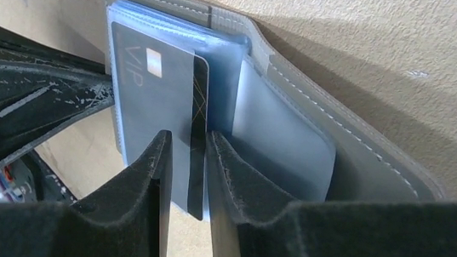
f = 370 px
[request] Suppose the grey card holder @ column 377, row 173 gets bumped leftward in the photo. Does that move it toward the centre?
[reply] Yes
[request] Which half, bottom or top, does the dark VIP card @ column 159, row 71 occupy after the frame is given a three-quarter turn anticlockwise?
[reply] Top
